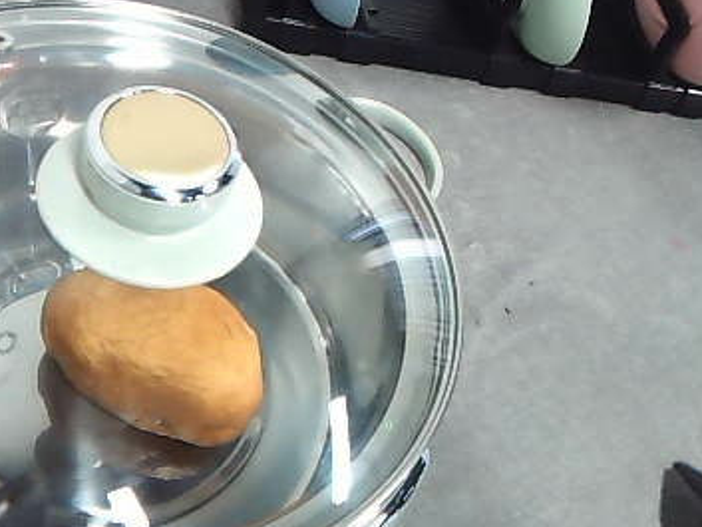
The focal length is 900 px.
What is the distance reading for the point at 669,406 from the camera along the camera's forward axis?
538 millimetres

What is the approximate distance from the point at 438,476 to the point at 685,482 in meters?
0.354

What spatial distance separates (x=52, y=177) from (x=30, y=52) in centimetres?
9.7

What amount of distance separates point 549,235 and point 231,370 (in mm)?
308

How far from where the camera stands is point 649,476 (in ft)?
1.650

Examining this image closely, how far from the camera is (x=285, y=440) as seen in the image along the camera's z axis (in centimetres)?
40.7

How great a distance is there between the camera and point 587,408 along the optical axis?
0.518 meters

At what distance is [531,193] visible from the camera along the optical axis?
0.612 m

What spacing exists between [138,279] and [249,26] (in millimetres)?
370

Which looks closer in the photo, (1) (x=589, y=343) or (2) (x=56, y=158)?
(2) (x=56, y=158)

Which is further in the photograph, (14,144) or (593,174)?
(593,174)

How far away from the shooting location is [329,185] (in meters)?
0.403

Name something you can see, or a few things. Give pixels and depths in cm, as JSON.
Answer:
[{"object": "lid knob", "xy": [166, 158], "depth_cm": 27.1}]

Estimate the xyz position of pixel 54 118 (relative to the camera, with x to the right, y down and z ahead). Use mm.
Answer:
(-123, -61, 381)

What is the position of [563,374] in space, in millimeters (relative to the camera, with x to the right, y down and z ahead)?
(125, 65, 527)

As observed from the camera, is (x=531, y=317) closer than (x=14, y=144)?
No

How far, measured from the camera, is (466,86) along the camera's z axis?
2.162 ft

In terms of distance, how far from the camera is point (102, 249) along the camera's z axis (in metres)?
0.277
